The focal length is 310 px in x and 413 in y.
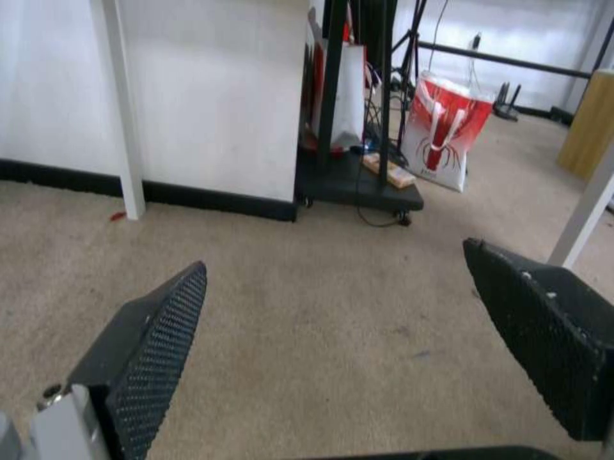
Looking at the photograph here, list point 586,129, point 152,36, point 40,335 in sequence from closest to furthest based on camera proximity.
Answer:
point 40,335
point 152,36
point 586,129

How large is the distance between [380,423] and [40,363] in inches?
22.48

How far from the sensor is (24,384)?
0.48m

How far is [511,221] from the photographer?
1.19 m

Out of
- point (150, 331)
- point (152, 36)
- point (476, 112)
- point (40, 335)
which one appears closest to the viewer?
point (150, 331)

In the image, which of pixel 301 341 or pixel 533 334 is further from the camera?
pixel 301 341

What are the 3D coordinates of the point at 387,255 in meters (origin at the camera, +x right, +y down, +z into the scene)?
(0.225, 0.040, 0.890)

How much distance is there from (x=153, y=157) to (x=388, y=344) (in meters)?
0.71

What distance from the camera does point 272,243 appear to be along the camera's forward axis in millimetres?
848

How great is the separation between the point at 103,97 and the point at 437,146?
1.15 meters

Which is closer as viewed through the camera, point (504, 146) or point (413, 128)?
point (413, 128)

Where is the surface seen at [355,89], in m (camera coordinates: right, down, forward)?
(0.155, -0.365, 1.026)

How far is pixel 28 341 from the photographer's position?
0.54 meters

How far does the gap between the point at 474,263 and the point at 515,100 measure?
11.264 ft

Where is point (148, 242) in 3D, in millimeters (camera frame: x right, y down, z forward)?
(-399, 11, 775)

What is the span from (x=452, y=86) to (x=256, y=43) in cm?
85.5

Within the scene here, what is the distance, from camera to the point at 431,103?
1.24 meters

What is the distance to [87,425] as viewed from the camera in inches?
2.48

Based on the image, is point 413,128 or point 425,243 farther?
point 413,128

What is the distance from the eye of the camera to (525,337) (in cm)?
8.5

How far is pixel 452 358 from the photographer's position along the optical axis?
650 mm

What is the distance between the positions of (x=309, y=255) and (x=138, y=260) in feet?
1.36

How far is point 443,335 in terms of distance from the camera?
693 mm
